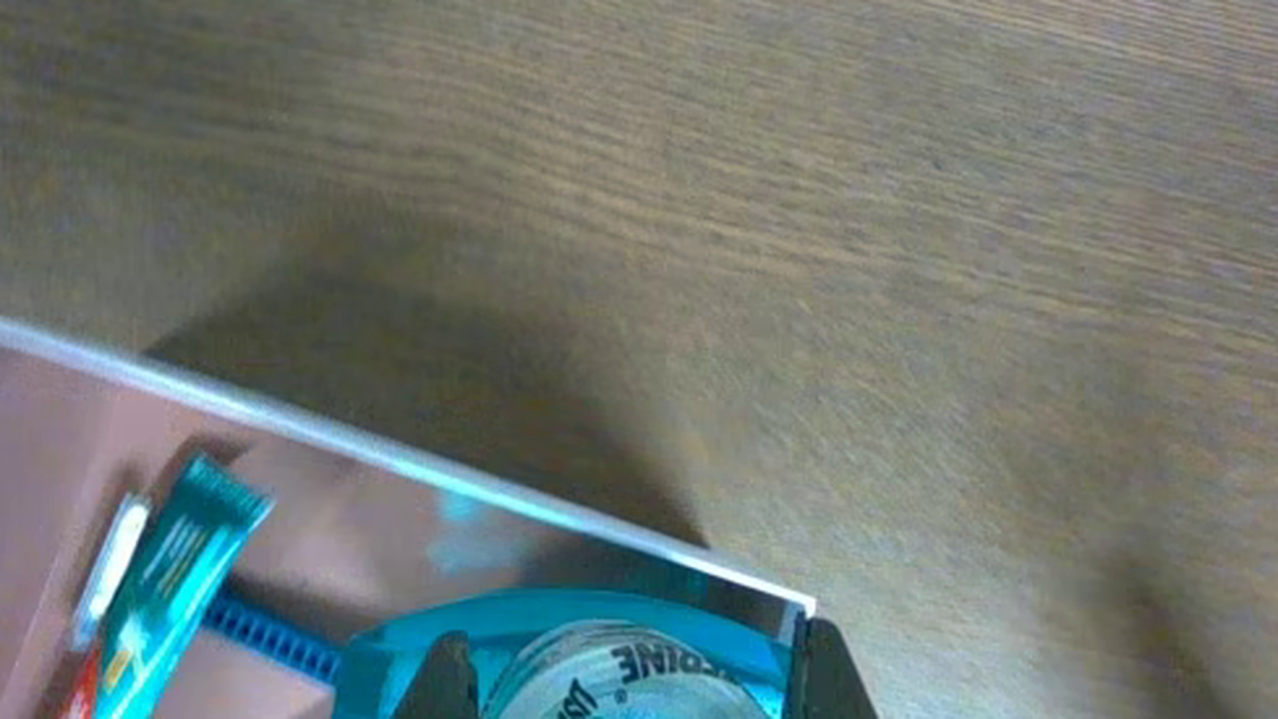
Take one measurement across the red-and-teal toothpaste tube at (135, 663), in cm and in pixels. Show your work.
Real size ≈ 2.4 cm
Endpoints: (95, 641), (166, 681)
Size in pixels = √((166 − 95)² + (681 − 641)²) = 81 px
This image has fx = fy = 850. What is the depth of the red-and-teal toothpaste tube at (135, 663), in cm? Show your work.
Distance from the camera = focal length × real size ÷ size in pixels = 850 × 2.4 ÷ 81 = 25.2 cm
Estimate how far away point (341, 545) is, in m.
0.258
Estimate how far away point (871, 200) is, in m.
0.286
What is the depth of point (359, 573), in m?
0.258
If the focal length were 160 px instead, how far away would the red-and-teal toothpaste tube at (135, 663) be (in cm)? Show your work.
Distance from the camera = focal length × real size ÷ size in pixels = 160 × 2.4 ÷ 81 = 4.7 cm
